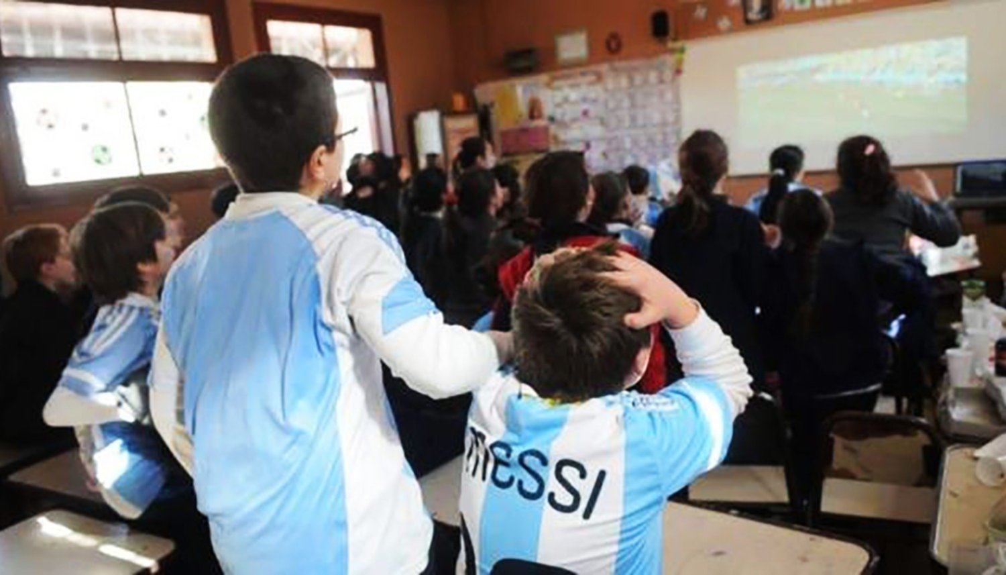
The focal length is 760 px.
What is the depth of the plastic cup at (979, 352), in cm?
199.0
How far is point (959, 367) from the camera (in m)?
1.94
